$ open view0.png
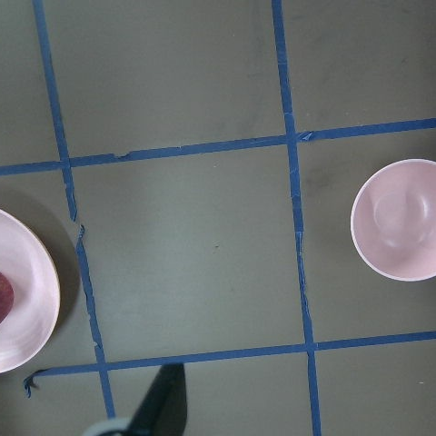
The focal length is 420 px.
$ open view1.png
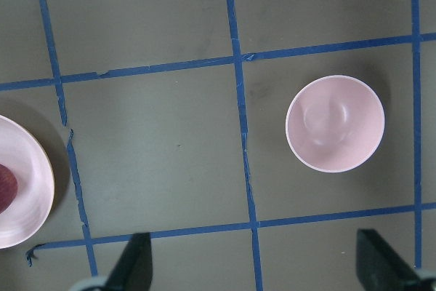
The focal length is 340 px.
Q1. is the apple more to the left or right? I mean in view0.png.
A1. Left

